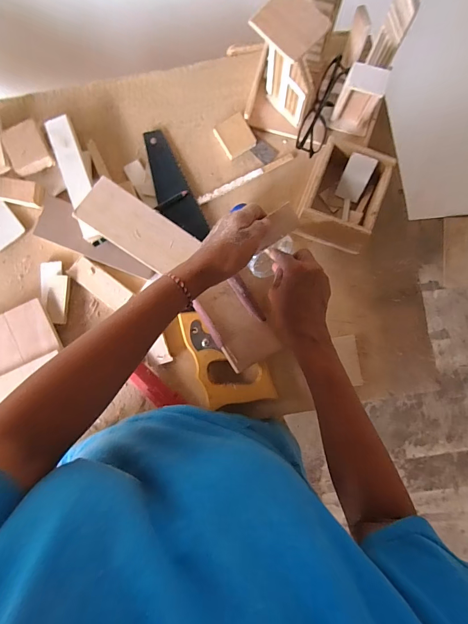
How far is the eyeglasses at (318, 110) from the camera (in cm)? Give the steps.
Opposite edges: (341, 55), (303, 151)
Real size ~ 14.1 cm
Size in pixels = sqrt((341 - 303)**2 + (151 - 55)**2) = 103 px
Focal length ~ 330 px
Depth = focal length * real size / size in pixels = 330 * 14.1 / 103 = 45.2 cm
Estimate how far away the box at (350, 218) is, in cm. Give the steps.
Opposite edges: (361, 146), (325, 245)
Real size ~ 14.0 cm
Size in pixels = sqrt((361 - 325)**2 + (245 - 146)**2) = 105 px
Depth = focal length * real size / size in pixels = 330 * 14.0 / 105 = 44.0 cm
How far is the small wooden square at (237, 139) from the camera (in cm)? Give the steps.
Opposite edges: (224, 120), (244, 153)
Real size ~ 5.5 cm
Size in pixels = sqrt((244 - 224)**2 + (153 - 120)**2) = 39 px
Depth = focal length * real size / size in pixels = 330 * 5.5 / 39 = 46.5 cm
